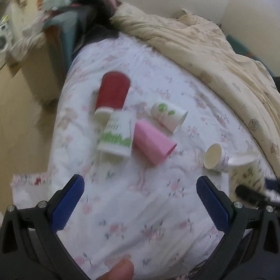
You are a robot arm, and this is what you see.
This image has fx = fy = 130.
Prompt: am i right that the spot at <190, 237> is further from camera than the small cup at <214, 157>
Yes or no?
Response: No

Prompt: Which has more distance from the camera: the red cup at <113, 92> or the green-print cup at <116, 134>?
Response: The more distant is the red cup.

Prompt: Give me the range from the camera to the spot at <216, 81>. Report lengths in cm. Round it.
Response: Around 44 centimetres.

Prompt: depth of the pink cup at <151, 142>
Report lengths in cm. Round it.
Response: Close to 26 centimetres.

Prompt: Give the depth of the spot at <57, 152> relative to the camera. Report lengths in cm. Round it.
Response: I'd estimate 25 centimetres.

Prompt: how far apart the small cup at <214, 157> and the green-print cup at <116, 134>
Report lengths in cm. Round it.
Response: I get 24 centimetres.

